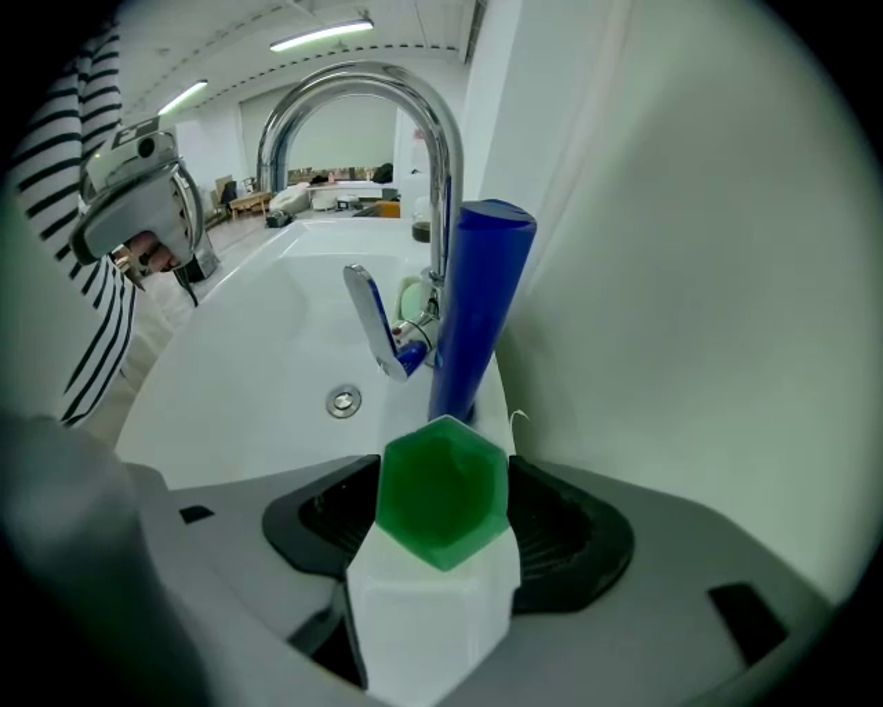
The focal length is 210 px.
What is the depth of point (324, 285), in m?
0.466
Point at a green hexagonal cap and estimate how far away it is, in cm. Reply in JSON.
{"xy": [443, 497], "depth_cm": 6.7}
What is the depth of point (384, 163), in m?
3.020
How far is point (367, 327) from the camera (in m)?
0.144
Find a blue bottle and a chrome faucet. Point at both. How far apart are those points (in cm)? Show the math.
Blue bottle: at (494, 232), depth ~ 5.8 cm
Chrome faucet: at (403, 347), depth ~ 16.5 cm
Gap in the image plane ~ 5.6 cm
Depth gap = 16.5 - 5.8 = 10.7 cm
Straight-line distance = sqrt(gap in the image plane**2 + depth gap**2) = sqrt(5.6**2 + 10.7**2) = 12.1 cm
